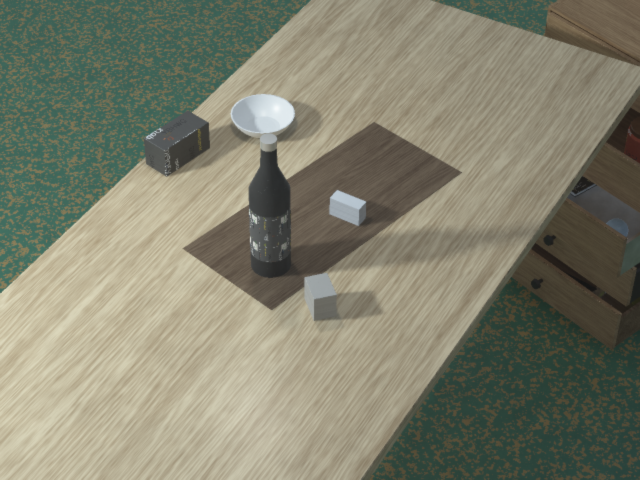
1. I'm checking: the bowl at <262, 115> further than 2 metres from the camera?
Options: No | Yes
Yes
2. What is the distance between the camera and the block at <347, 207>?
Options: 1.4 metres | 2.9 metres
2.9 metres
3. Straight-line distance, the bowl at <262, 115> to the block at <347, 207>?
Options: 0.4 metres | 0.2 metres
0.4 metres
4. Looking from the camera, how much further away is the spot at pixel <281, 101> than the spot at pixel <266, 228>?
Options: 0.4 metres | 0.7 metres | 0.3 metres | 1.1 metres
0.4 metres
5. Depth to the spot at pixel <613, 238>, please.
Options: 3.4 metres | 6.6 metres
3.4 metres
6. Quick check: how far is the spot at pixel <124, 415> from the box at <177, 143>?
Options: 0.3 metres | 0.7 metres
0.7 metres
